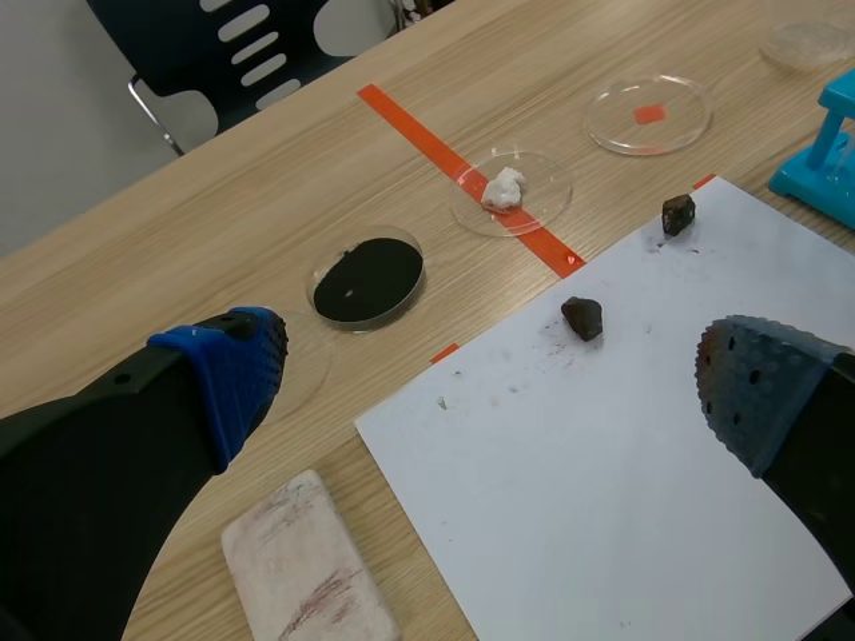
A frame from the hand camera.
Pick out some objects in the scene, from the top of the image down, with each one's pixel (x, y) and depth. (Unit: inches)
petri dish: [808, 44]; 15.5 in
black chair: [174, 47]; 34.6 in
petri dish: [659, 114]; 15.4 in
orange tape strip: [644, 115]; 15.5 in
white mineral chunk: [504, 192]; 14.3 in
petri dish: [548, 195]; 14.5 in
dark rock: [677, 212]; 12.4 in
orange tape strip: [544, 245]; 13.6 in
petri dish: [369, 278]; 14.2 in
black powder: [372, 278]; 14.2 in
dark rock: [583, 315]; 11.5 in
petri dish: [307, 361]; 13.3 in
white sheet of paper: [563, 472]; 10.2 in

